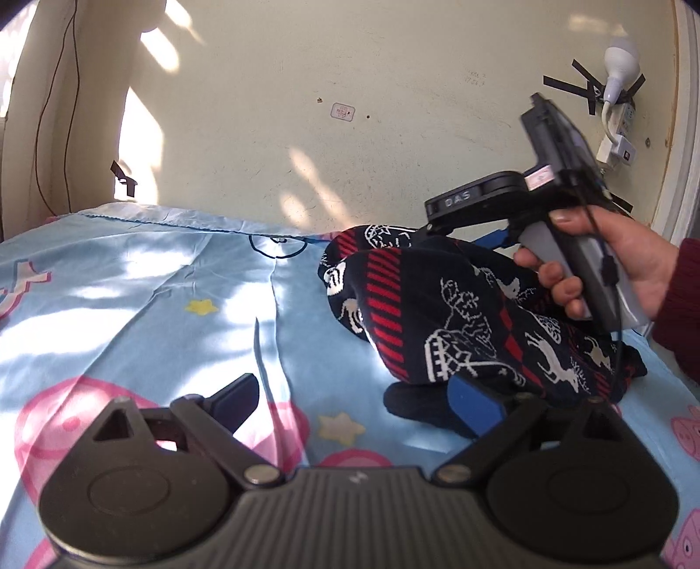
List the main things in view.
patterned sheet, dark patterned cloth, hand holding a gripper device, light bulb, wall
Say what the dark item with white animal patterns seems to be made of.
knitted fabric
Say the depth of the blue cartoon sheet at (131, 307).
approximately 0.228 m
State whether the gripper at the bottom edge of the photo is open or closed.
open
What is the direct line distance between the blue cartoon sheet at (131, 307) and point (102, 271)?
approximately 0.082 m
